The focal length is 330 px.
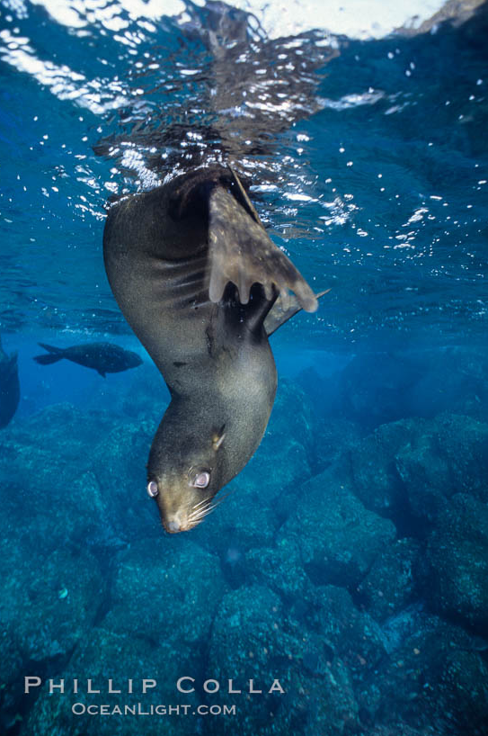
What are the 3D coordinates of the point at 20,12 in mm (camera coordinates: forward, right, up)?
(3375, -2281, 3626)

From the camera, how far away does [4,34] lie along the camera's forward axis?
3.64 meters

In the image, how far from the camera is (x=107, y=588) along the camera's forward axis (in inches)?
372

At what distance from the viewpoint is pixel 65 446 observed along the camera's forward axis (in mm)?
16836

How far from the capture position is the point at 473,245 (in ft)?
30.8

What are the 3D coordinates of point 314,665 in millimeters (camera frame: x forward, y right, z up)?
(7355, 1561, -6606)

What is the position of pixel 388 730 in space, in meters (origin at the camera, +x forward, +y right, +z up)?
(6.32, 2.77, -6.93)

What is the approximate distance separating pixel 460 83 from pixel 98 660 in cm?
1107

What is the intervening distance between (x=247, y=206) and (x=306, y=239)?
7.98m

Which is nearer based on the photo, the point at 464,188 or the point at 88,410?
the point at 464,188

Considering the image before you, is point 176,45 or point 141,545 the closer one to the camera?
point 176,45

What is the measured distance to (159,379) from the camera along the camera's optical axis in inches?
995

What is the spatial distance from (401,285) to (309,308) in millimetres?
13759

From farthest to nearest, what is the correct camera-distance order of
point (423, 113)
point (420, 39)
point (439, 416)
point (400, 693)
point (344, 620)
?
point (439, 416)
point (344, 620)
point (400, 693)
point (423, 113)
point (420, 39)

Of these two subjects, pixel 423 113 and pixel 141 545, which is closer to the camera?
pixel 423 113

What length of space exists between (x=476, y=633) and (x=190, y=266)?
35.2ft

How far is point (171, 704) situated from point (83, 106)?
1021 centimetres

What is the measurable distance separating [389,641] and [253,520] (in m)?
5.30

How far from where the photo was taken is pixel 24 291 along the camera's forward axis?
16.0m

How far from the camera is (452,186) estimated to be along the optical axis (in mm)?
6611

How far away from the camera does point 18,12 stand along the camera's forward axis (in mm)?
3375

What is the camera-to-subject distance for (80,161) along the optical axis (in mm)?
6028

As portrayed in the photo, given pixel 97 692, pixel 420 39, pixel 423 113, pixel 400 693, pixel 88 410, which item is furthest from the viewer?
pixel 88 410
